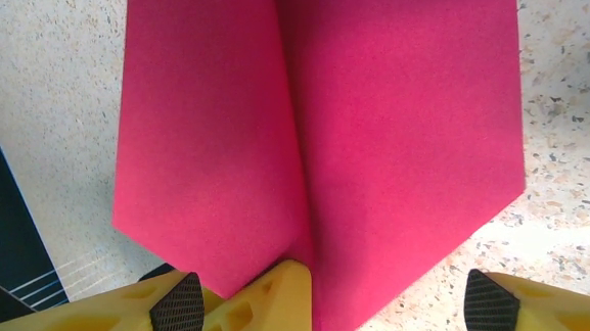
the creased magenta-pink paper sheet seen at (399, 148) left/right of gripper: right
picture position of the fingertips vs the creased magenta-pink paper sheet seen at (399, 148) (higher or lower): lower
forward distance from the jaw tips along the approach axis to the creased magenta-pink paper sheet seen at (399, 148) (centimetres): 6.6
